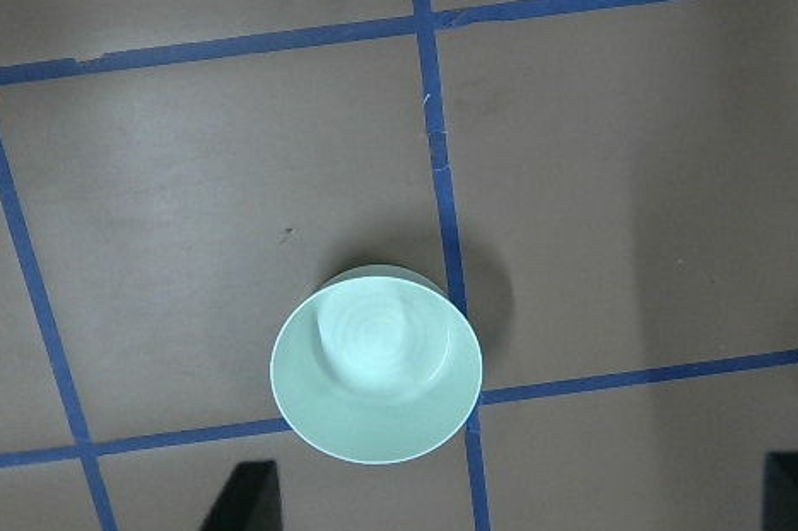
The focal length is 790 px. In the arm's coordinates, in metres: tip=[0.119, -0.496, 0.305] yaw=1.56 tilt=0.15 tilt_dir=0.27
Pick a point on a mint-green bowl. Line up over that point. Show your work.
Mint-green bowl: at (375, 366)
Where the gripper would land: (457, 163)
Gap right in the picture: about -0.053 m
Gap up in the picture: about -0.129 m
Picture right, in the arm's axes = (cos(yaw), sin(yaw)) = (cos(1.56), sin(1.56)) = (0.011, 1.000)
Picture up, in the arm's axes = (-sin(yaw), cos(yaw)) = (-1.000, 0.011)
Move = gap right * picture right + gap up * picture up = -0.053 * (0.011, 1.000) + (-0.129) * (-1.000, 0.011) = (0.128, -0.054) m
Goal = tip + move = (0.119, -0.496) + (0.128, -0.054) = (0.247, -0.550) m
Distance to move = sqrt(0.128^2 + (-0.054)^2) = 0.139 m
Already lined up (within 0.02 m)? 0.139 >= 0.02, so no
